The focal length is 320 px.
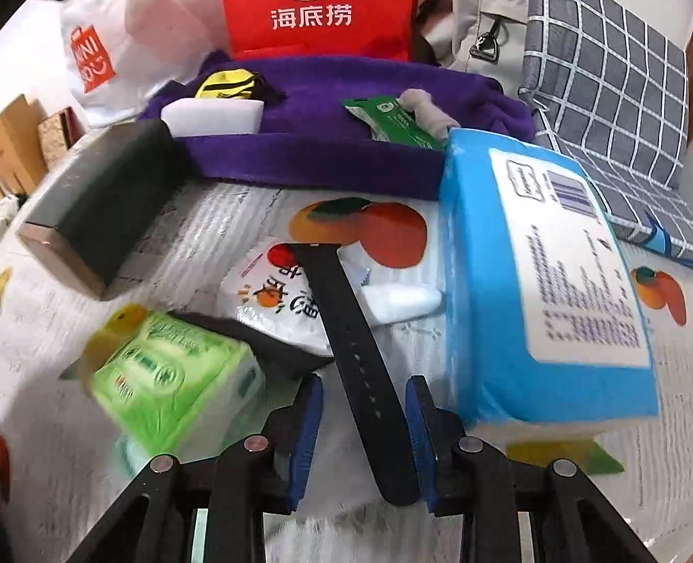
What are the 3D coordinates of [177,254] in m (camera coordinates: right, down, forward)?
(-0.109, -0.019, 0.185)

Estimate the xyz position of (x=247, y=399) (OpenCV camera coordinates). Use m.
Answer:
(-0.039, 0.045, 0.114)

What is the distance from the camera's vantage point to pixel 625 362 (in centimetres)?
7.9

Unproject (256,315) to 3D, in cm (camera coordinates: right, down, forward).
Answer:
(-4.0, 1.5, 13.8)

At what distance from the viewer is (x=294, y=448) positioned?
0.07m

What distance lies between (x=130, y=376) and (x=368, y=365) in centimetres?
9.2

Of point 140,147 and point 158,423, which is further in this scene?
point 140,147

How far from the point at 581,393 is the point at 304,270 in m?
0.13

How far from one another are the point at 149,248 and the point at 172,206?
0.04m

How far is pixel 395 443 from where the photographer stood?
97 millimetres

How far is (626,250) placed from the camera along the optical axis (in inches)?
7.14

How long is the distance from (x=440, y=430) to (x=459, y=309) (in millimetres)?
56

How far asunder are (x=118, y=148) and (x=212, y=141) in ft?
0.23

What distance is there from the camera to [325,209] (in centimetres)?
20.0

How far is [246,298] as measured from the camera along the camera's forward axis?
0.466 ft

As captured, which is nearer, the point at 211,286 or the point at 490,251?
the point at 490,251

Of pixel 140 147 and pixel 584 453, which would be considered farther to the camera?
pixel 140 147

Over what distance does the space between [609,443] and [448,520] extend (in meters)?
0.10

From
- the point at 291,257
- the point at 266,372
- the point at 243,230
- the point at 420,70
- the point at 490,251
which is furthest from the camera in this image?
the point at 420,70

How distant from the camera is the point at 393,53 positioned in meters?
0.30

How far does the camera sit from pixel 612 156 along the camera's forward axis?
24.3cm

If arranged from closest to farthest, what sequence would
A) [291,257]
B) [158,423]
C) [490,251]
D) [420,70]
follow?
[158,423] → [490,251] → [291,257] → [420,70]

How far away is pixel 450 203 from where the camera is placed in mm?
153
